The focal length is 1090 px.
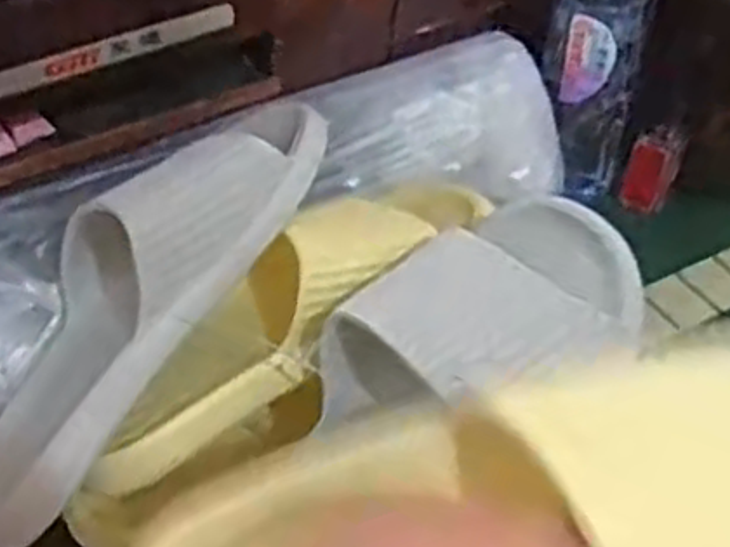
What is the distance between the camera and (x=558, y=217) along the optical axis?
0.54 metres

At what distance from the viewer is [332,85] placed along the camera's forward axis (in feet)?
2.11

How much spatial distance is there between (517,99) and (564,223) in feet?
0.53

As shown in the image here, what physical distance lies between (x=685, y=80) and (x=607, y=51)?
3.19 inches

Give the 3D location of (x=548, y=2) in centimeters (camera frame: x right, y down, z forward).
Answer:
(11.0, -16.9, 70.1)

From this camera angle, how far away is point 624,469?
1.065 ft

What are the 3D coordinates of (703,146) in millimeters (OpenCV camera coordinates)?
(219, -85, 767)

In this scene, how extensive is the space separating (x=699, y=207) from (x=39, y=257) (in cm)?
44.7

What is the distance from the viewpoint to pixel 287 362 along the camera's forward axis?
1.763ft

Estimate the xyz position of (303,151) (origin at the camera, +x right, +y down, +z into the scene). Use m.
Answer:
(-0.033, -0.062, 0.555)

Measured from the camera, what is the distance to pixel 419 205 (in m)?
0.63

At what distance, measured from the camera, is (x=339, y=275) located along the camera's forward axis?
1.764 ft

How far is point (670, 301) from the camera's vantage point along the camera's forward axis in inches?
27.89

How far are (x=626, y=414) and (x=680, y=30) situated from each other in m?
0.47

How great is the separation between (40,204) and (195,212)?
12.1 cm

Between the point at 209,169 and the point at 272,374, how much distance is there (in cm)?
10.6

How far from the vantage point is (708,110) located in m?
0.75

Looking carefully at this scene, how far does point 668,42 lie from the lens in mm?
742
